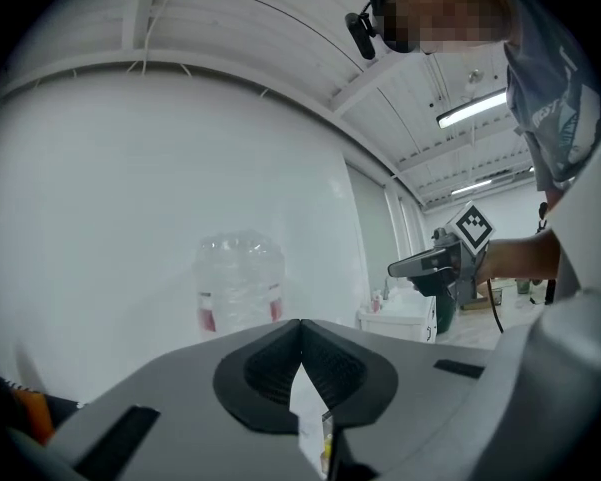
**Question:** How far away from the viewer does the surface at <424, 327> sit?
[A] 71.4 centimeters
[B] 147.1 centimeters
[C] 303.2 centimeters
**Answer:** [A]

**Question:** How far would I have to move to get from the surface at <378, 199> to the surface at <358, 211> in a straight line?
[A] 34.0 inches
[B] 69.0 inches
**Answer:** [A]

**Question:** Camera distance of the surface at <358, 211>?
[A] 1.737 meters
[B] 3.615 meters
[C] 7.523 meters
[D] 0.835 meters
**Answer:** [A]

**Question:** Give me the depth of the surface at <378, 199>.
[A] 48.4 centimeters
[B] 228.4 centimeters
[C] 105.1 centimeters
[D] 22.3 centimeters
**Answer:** [B]

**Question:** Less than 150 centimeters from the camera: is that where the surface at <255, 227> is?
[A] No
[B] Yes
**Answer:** [B]

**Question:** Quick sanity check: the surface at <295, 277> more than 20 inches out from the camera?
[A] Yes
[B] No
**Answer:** [A]

